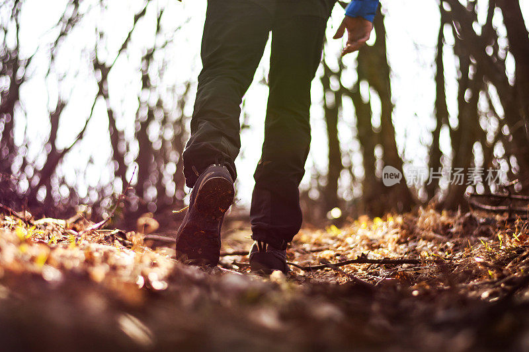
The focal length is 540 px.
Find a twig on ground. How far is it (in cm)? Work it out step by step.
Position in the image: (358, 262)
Edges: (289, 265), (423, 261)
Size in the image = √((423 - 289)² + (265 - 261)²) = 134 px
Real size ≈ 38.2 cm
Distance = focal length × real size / size in the image = 540 × 38.2 / 134 = 153.9 cm
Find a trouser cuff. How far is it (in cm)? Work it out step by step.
Position in the image: (270, 240)
Edges: (252, 234), (287, 246)
Size in the image = √((287 - 252)² + (246 - 234)²) = 37 px
Real size ≈ 10.9 cm
Distance = focal length × real size / size in the image = 540 × 10.9 / 37 = 159.1 cm
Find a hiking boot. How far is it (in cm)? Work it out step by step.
Position in the image: (205, 216)
Edges: (193, 263), (219, 165)
Size in the image = √((219 - 193)² + (263 - 165)²) = 101 px
Real size ≈ 26.4 cm
Distance = focal length × real size / size in the image = 540 × 26.4 / 101 = 141.1 cm
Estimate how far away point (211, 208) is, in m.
1.395
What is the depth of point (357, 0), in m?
1.727
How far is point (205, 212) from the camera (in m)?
1.405
